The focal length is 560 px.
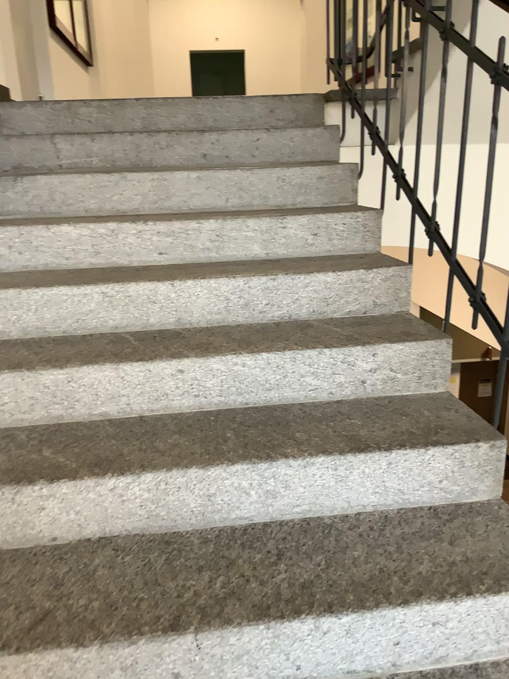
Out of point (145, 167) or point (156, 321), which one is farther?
point (145, 167)

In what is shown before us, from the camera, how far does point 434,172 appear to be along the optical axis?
222cm

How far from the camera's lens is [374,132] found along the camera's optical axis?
6.64 feet

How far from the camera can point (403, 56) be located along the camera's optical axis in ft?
8.33

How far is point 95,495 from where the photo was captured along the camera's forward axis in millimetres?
1257

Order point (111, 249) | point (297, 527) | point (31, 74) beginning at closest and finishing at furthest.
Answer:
point (297, 527), point (111, 249), point (31, 74)

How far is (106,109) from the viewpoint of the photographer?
8.80ft

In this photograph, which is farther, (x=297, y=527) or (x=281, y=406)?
(x=281, y=406)

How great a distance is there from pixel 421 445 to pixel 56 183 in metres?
1.68

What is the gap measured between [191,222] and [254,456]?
43.1 inches

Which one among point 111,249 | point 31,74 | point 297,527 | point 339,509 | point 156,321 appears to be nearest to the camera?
point 297,527

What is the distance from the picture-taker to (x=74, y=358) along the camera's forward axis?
1.53 m

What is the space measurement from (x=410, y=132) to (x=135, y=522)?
2303 mm

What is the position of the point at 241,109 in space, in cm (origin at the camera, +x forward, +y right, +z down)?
(280, -6, -111)

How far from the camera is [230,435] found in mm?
1385

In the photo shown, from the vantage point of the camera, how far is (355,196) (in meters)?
2.31

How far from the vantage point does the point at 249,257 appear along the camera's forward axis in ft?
6.49

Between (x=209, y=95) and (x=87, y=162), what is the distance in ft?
3.07

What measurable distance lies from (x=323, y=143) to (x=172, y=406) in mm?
1621

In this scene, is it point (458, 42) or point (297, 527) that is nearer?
point (297, 527)

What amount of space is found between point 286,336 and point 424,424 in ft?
1.50

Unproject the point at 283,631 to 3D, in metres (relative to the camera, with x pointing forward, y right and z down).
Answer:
(1.01, 0.05, 0.54)

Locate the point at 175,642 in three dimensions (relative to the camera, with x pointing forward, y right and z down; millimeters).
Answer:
(975, -136, 536)
